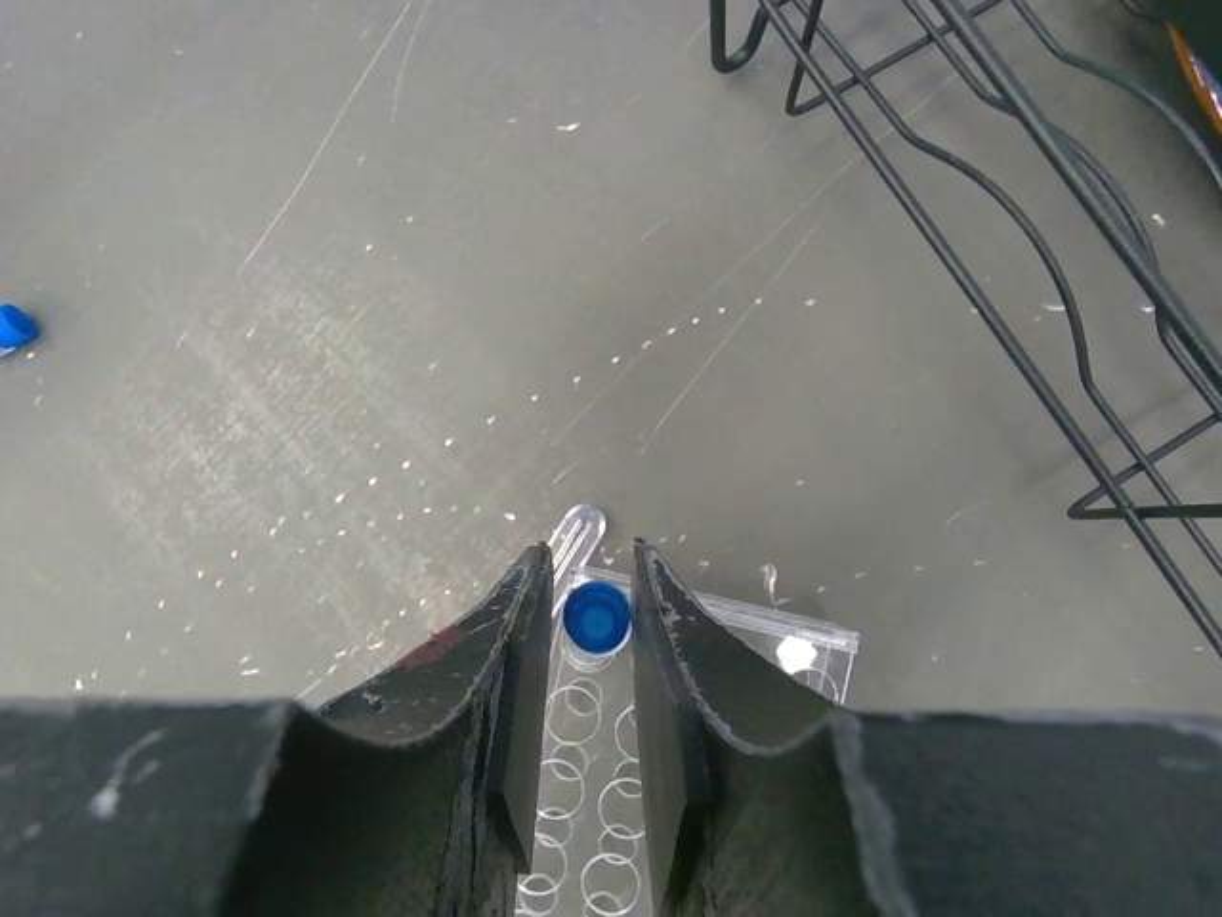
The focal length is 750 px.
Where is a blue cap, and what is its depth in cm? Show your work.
Location: (596, 606)
Edge pixels: (596, 581), (596, 654)
Apparent size = 654 - 581 = 73 px
Actual size ≈ 1.4 cm
Distance = focal length × actual size / apparent size = 750 × 1.4 / 73 = 14.4 cm
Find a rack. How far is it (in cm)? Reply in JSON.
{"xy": [1121, 230], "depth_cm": 11.8}
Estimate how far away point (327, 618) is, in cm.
23.3
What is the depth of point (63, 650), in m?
0.238
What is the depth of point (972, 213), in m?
0.232
